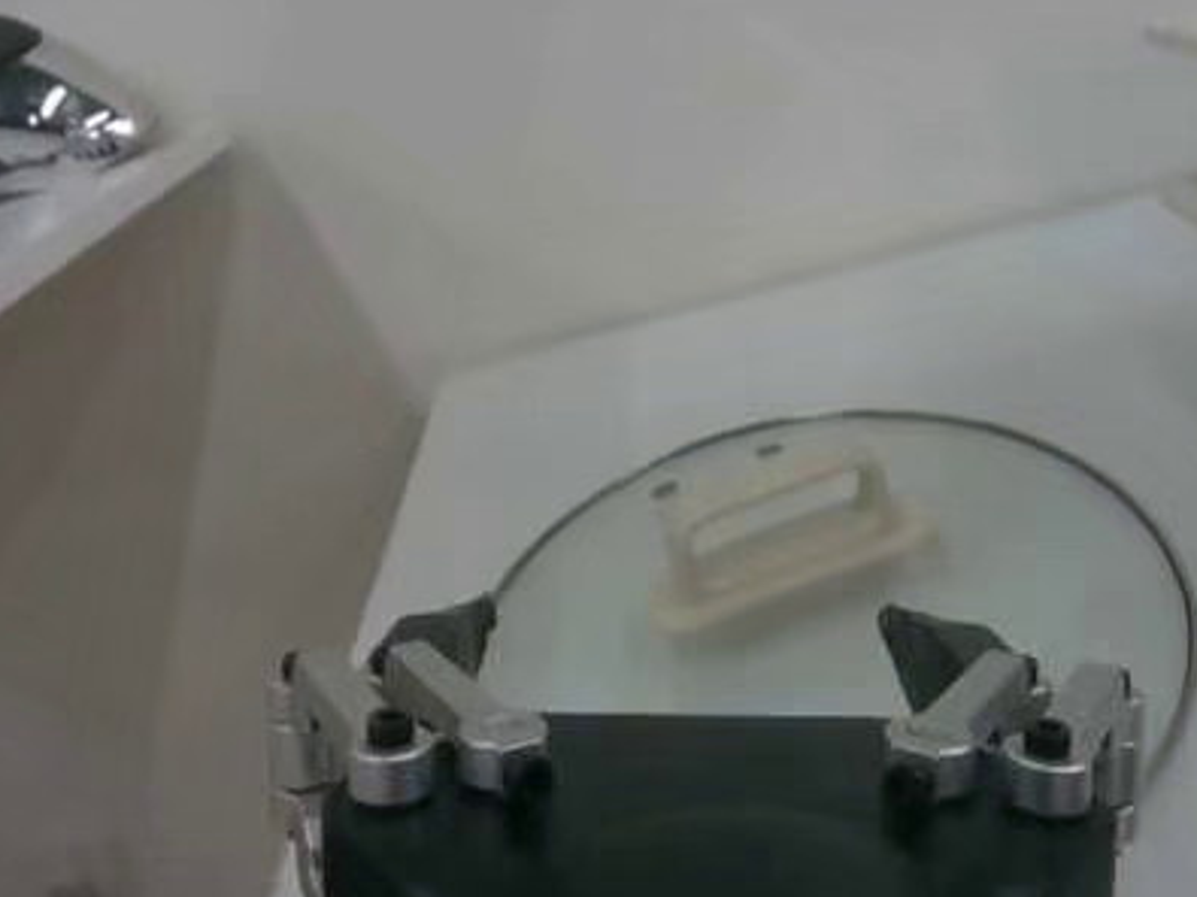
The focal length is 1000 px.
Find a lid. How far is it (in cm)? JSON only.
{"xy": [692, 604], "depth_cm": 37.7}
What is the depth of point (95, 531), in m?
0.737
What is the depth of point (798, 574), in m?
0.377
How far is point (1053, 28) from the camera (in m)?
0.610
